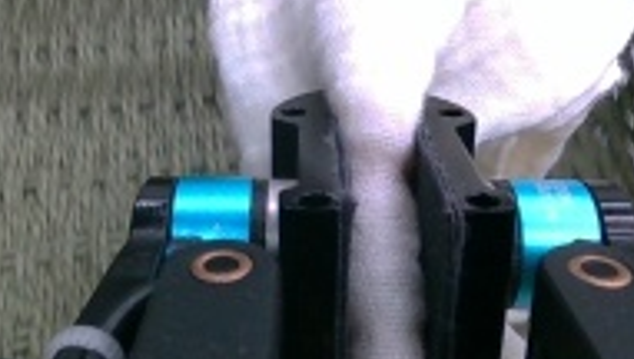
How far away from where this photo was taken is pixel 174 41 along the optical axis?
0.250 metres

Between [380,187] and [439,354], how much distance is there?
2.5 cm

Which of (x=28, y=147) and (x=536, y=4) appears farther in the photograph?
(x=28, y=147)

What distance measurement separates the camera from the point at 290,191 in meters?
0.083

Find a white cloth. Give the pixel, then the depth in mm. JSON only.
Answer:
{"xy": [423, 21], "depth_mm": 122}

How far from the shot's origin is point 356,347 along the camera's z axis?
92 millimetres

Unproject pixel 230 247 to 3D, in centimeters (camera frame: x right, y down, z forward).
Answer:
(-0.9, 0.7, 7.5)

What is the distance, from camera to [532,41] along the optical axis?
14.4 cm

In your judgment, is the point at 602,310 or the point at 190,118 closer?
the point at 602,310

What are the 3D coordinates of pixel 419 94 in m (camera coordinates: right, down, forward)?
(0.016, -0.013, 0.113)

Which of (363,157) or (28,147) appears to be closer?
(363,157)

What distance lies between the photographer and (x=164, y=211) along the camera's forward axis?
86mm

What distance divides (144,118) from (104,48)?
34 mm

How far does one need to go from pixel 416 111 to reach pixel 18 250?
0.144 m

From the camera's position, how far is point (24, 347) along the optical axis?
0.637 ft

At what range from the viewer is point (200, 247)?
0.075 meters

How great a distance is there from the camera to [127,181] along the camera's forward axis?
0.729ft

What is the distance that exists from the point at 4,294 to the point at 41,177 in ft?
0.123
